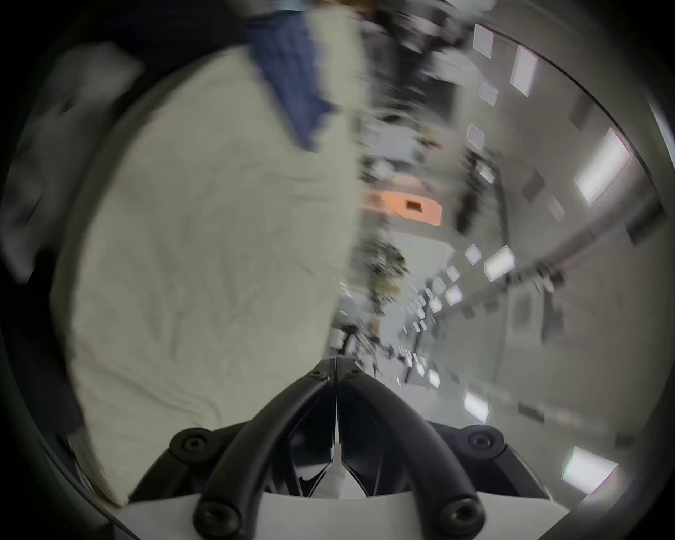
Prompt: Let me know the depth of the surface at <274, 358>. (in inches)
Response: About 21.4 inches from the camera.

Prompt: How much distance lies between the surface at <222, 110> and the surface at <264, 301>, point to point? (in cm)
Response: I get 37.4 centimeters.

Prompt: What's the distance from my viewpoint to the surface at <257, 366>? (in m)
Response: Approximately 0.465 meters.

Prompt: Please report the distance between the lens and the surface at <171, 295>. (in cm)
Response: Maybe 21.2 centimeters.

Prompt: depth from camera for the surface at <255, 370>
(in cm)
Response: It's 45.9 centimeters away.

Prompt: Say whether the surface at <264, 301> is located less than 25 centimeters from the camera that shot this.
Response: nope

